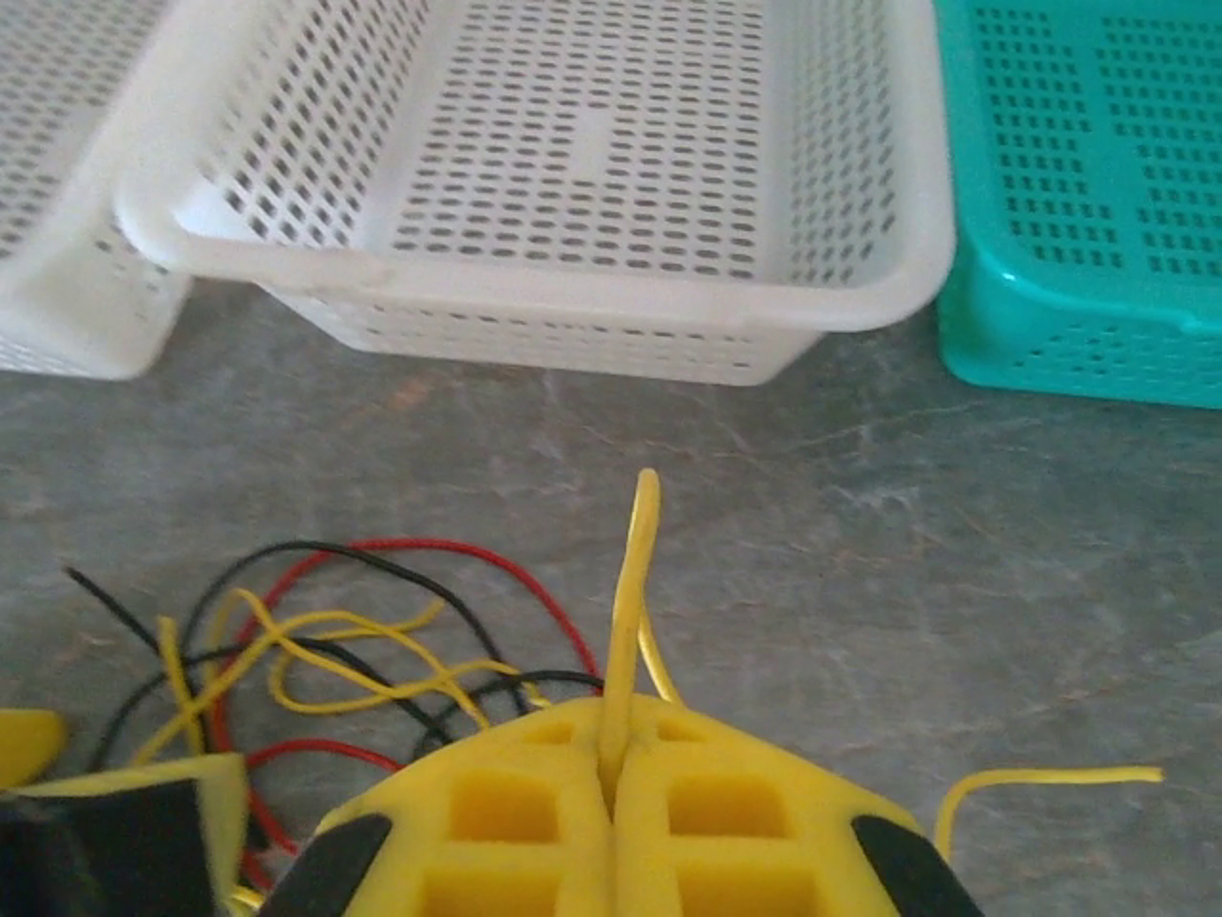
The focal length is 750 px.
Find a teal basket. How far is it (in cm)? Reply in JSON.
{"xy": [1083, 291], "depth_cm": 21.6}
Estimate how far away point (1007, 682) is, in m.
0.270
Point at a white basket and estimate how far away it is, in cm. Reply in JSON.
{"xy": [673, 190], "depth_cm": 36.8}
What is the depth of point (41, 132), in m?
0.385
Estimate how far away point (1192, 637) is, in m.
0.278
